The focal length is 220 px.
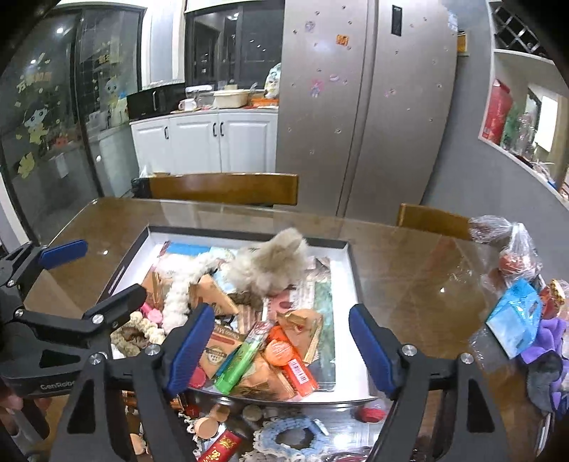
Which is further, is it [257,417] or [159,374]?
[257,417]

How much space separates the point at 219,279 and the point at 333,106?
3.293 feet

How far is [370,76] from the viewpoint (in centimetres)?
74.2

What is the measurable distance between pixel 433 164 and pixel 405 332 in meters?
1.157

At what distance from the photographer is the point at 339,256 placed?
0.303 meters

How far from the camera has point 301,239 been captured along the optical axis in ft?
0.723

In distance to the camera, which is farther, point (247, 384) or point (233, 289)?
point (233, 289)

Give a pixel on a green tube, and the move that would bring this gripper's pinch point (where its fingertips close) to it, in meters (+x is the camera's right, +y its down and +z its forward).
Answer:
[239,366], offset (-0.038, 0.072, 0.043)

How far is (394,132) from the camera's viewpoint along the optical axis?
0.896 metres

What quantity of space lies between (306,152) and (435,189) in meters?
0.794

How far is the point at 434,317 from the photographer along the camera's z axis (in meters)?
0.251

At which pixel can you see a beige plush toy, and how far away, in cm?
(270, 263), 23.3 cm

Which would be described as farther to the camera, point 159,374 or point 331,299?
point 331,299

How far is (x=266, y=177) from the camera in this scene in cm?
48.8

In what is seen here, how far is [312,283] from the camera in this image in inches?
11.09

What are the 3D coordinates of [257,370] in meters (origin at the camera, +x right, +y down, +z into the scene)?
(-0.020, 0.107, 0.166)

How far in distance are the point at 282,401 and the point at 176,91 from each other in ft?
6.717

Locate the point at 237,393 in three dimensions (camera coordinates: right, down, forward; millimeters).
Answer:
(-37, 126, 154)

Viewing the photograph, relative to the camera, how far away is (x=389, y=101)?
2.611 feet
